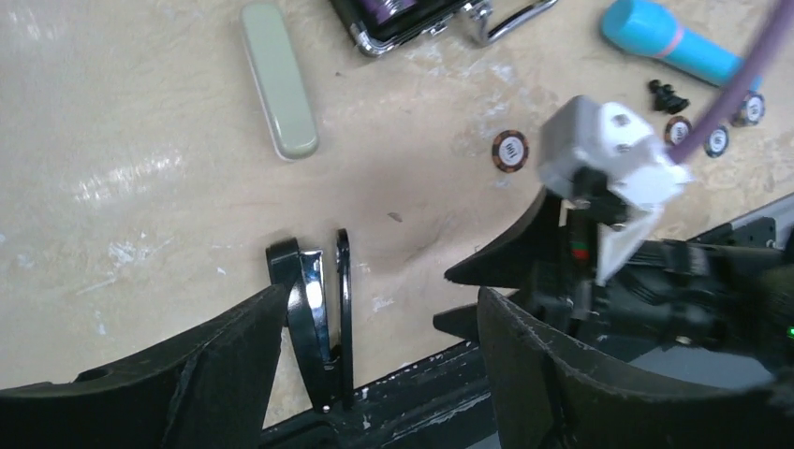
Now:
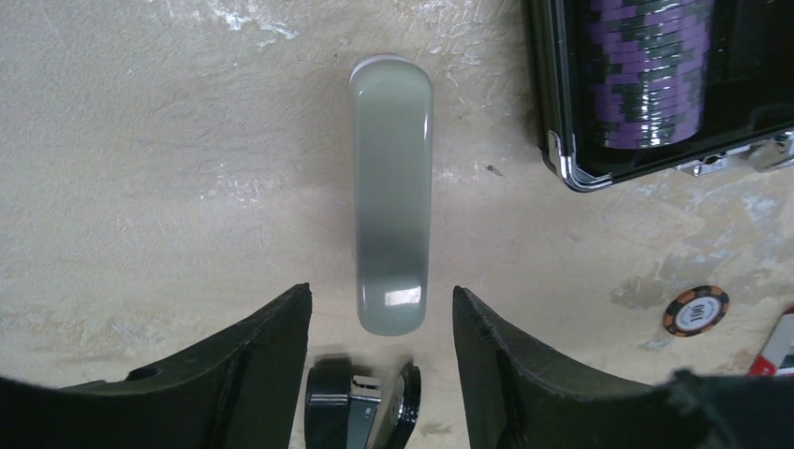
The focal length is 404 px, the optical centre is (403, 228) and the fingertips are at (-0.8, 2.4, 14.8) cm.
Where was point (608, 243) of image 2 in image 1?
[430, 111]
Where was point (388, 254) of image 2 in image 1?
[283, 100]
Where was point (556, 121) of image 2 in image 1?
[350, 18]
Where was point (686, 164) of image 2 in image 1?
[427, 28]
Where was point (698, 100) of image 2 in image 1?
out of view
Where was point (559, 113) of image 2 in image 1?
[349, 12]
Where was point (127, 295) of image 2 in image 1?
[120, 215]
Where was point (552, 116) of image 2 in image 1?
[348, 16]
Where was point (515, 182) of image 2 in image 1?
[356, 80]
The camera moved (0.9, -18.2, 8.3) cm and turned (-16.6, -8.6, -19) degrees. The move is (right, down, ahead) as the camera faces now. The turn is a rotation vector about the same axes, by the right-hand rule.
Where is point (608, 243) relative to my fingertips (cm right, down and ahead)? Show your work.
Match in image 1: (430, 111)
Lens distortion: small
With the camera's turn undone = (430, 111) rotated by (16.6, 8.6, 19) degrees = (564, -6)
Parallax in y = -6 - 243 = -249 px
Pixels from centre = -6 - 228 = -234 px
Depth = (focal length * move down - pixels from centre * move ahead) / parallax = (404 * (-18.2) - (-234) * 8.3) / (-249) = (-7352.8 - (-1942.2)) / (-249) = -5410.6 / (-249) = 21.7 cm
Right of the camera = (x - centre x) * depth / focal length = (608 - 403) * 21.7 / 404 = 11.0 cm
Down from the camera = (y - centre y) * depth / focal length = (243 - 228) * 21.7 / 404 = 0.8 cm
Offset = (right, down, depth) - fingertips = (11.0, 0.8, 21.7) - (-0.8, 2.4, 14.8) = (11.8, -1.6, 6.9) cm
Would closing now pinch that exact spot? no
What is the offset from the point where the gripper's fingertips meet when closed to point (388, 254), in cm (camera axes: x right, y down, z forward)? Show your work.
Match in image 1: (283, 100)
Lens distortion: small
With the camera's turn undone = (283, 100) rotated by (16.6, 8.6, 19) degrees = (407, -67)
Parallax in y = -67 - 254 = -321 px
Pixels from centre = -67 - 228 = -295 px
Depth = (focal length * move down - pixels from centre * move ahead) / parallax = (404 * (-18.2) - (-295) * 8.3) / (-321) = (-7352.8 - (-2448.5)) / (-321) = -4904.3 / (-321) = 15.3 cm
Right of the camera = (x - centre x) * depth / focal length = (388 - 403) * 15.3 / 404 = -0.6 cm
Down from the camera = (y - centre y) * depth / focal length = (254 - 228) * 15.3 / 404 = 1.0 cm
Offset = (right, down, depth) - fingertips = (-0.6, 1.0, 15.3) - (-0.8, 2.4, 14.8) = (0.2, -1.4, 0.5) cm
Would closing now pinch that exact spot? maybe
